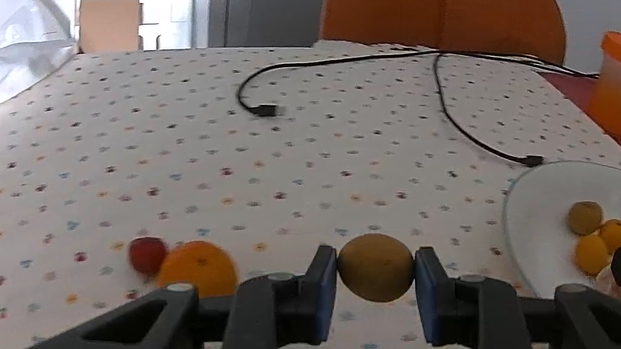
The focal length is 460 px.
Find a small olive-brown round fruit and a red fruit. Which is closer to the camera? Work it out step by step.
Small olive-brown round fruit: pixel (375, 264), depth ≈ 13.8 cm
Red fruit: pixel (147, 253), depth ≈ 22.5 cm
Depths: 13.8 < 22.5
Closer to the camera: small olive-brown round fruit
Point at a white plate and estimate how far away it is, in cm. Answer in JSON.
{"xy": [540, 197], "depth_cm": 31.9}
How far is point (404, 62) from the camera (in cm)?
56.5
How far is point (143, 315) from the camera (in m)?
0.082
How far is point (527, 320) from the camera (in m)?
0.094
